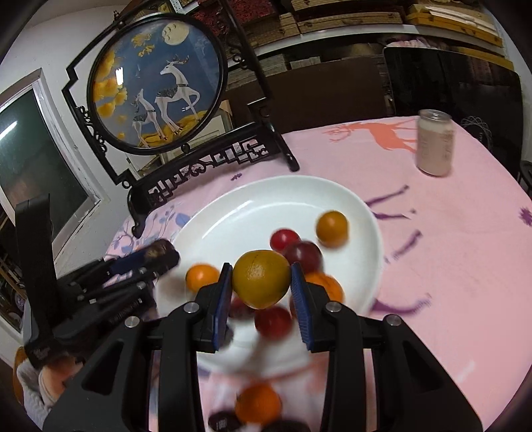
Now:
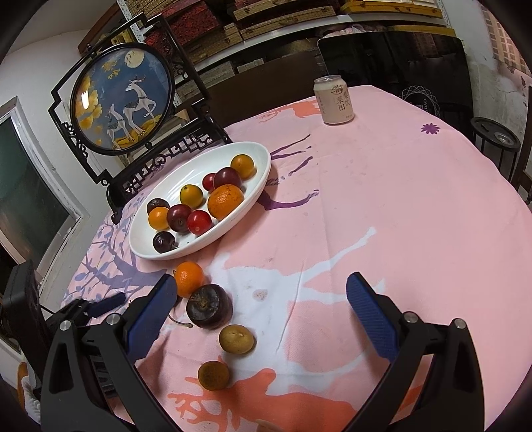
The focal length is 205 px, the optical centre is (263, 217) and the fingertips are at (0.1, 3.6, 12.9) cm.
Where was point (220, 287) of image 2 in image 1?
[303, 423]
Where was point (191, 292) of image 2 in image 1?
[265, 425]
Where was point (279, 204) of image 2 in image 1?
[384, 309]
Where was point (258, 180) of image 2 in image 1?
[354, 257]
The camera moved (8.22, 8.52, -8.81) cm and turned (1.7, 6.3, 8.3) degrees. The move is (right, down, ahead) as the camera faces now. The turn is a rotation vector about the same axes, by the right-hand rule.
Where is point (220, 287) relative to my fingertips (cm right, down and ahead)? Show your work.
Same point in image 1: (303, 423)
Lens distortion: too large to triangulate
Estimated depth ≈ 17.2 cm
Right of the camera ≈ -3.8 cm
Down from the camera ≈ 6.3 cm
From the fingertips = (right, down, depth) - fingertips = (-3.8, 6.3, 17.2) - (0.1, 3.6, 12.9) = (-3.9, 2.7, 4.3) cm
Between the fingers? no
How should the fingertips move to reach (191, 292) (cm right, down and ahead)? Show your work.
Same point in image 1: (265, 425)
Lens distortion: too large to triangulate
Estimated depth ≈ 18.0 cm
Right of the camera ≈ -7.0 cm
Down from the camera ≈ 7.3 cm
From the fingertips = (right, down, depth) - fingertips = (-7.0, 7.3, 18.0) - (0.1, 3.6, 12.9) = (-7.1, 3.7, 5.1) cm
Between the fingers? no
